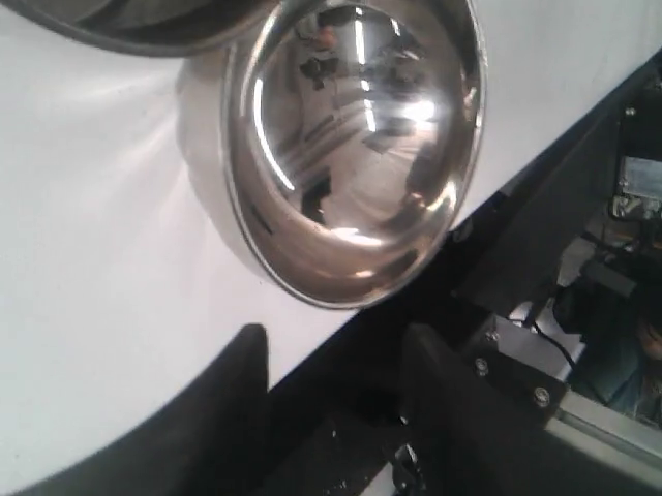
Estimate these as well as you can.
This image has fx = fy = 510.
Which object lies further away from the lens, the spot at pixel x=288, y=176 or the spot at pixel x=14, y=233?

The spot at pixel x=288, y=176.

Which object lies further away from the lens, the spot at pixel x=447, y=29 or the spot at pixel x=39, y=179?

The spot at pixel x=447, y=29.

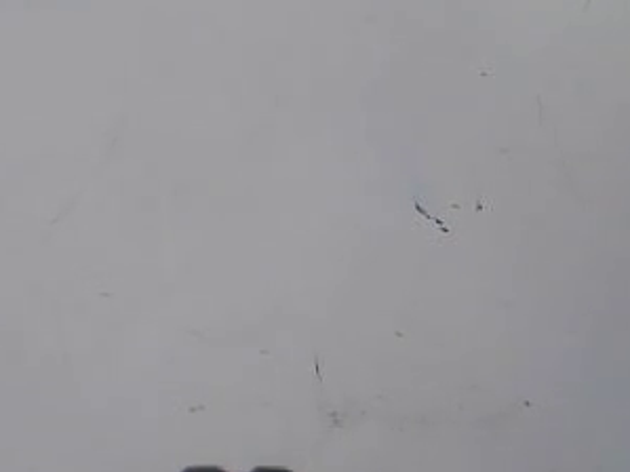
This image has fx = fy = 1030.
Which object lies further away from the lens, the spot at pixel x=620, y=213 or the spot at pixel x=458, y=426?

The spot at pixel x=620, y=213.

Which object lies further away from the lens, the spot at pixel x=456, y=102 or the spot at pixel x=479, y=395?

The spot at pixel x=456, y=102.

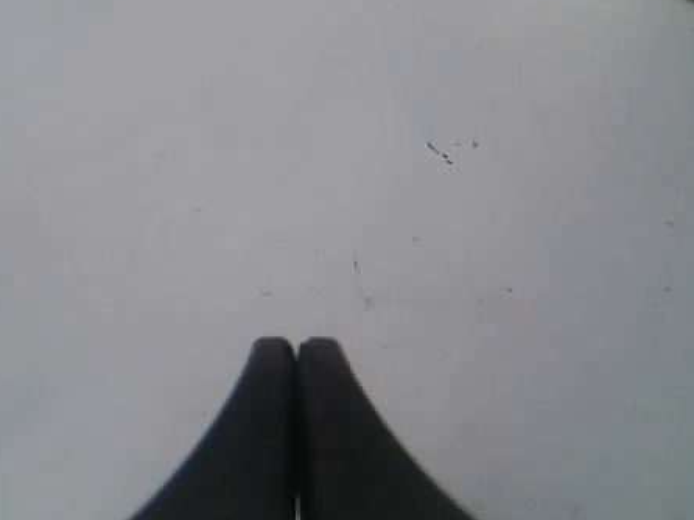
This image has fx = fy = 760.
Which object lies further away from the lens, the spot at pixel x=95, y=21 or the spot at pixel x=685, y=298?

The spot at pixel x=95, y=21.

Which object lies further away from the lens, the spot at pixel x=50, y=28 or the spot at pixel x=350, y=288?

The spot at pixel x=50, y=28.

